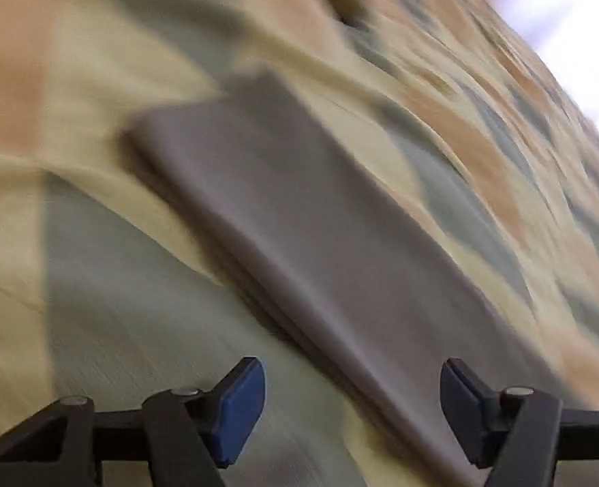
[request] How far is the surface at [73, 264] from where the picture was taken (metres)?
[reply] ~0.168 m.
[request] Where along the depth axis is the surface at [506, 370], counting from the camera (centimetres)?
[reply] ~27.4 cm.
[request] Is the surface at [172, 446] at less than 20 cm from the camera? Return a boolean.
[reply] True
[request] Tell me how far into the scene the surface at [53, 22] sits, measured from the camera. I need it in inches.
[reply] ~8.2 in.
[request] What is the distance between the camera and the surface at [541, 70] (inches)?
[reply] ~41.8 in.
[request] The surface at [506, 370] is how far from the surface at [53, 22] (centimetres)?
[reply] ~31.0 cm.
